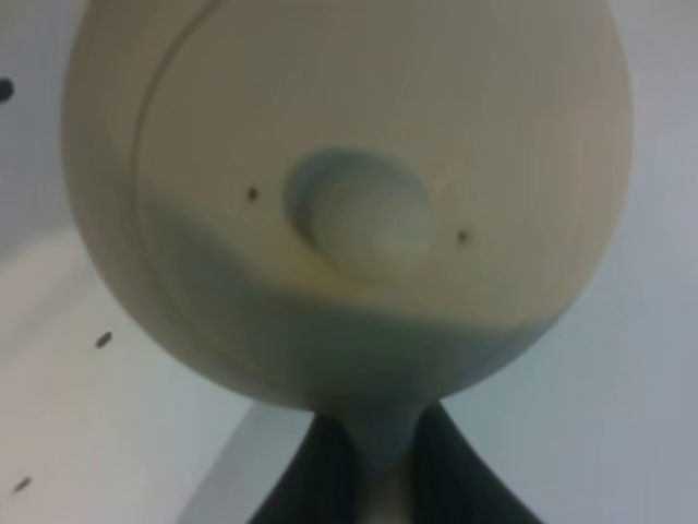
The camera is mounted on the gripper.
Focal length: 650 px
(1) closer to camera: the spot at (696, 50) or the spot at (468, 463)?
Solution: spot at (468, 463)
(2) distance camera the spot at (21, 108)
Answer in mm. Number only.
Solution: 153
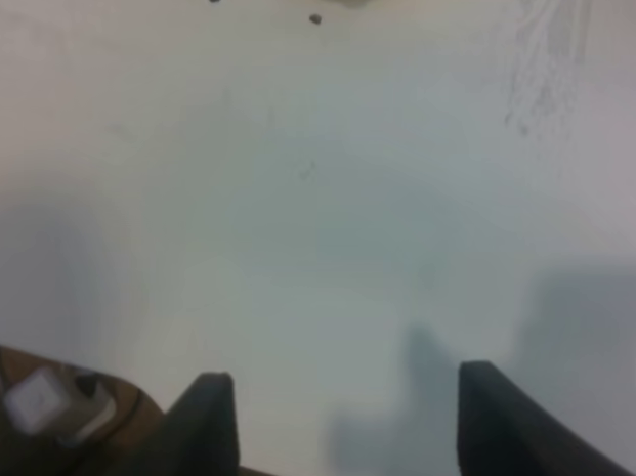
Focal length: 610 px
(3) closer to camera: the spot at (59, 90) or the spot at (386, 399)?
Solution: spot at (386, 399)
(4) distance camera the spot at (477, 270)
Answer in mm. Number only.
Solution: 325
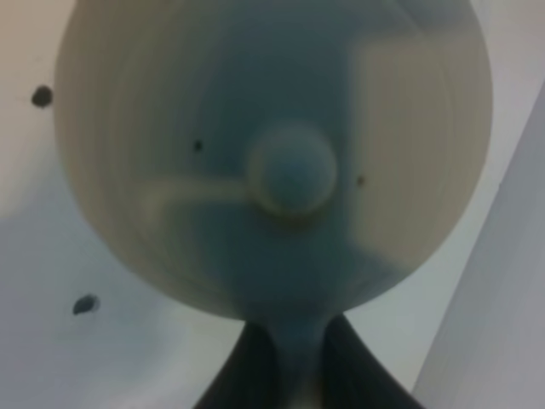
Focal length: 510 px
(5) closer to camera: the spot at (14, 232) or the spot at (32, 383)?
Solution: spot at (14, 232)
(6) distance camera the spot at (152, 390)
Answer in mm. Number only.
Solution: 233
